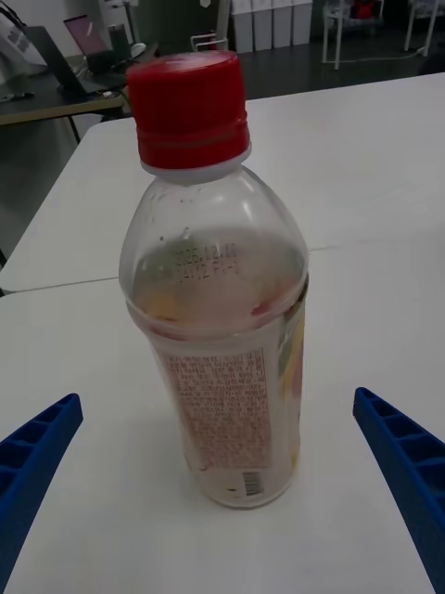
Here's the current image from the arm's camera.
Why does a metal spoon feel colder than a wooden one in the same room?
Metal conducts heat away from your hand faster than wood does.
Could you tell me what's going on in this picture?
A clear plastic bottle with a red cap stands on a white table between two blue gripper fingers, with a desk and other furniture in the background.
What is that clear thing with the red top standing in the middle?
A plastic bottle
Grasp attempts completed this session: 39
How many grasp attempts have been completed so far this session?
39 grasp attempts
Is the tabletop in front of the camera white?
Yes, the tabletop is white.
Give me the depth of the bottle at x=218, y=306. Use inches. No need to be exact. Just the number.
4
